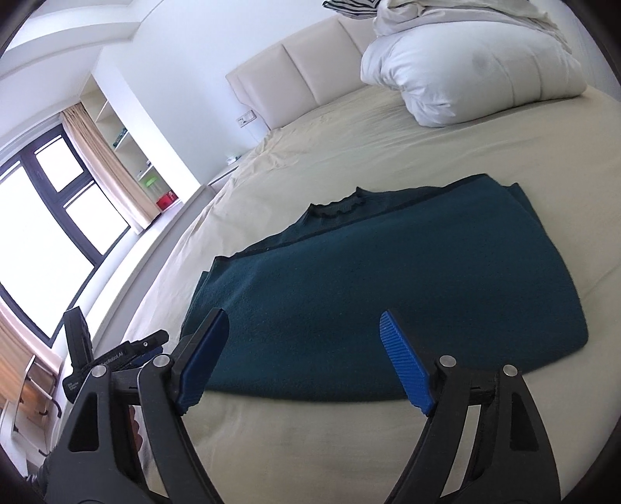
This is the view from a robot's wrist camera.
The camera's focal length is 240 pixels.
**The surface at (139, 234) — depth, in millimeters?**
Measured from the camera, the surface at (139, 234) is 2213 mm away.

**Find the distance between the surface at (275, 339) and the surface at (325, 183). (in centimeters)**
A straight line from the surface at (275, 339) to the surface at (325, 183) would be 33.8 cm long.

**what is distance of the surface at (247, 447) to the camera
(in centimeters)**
The surface at (247, 447) has a depth from the camera of 16.5 cm.

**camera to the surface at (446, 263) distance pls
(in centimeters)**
In camera coordinates, the surface at (446, 263) has a depth of 21.3 cm.

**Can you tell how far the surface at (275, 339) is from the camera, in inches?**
The surface at (275, 339) is at a depth of 10.0 in.

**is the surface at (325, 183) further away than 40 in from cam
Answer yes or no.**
No

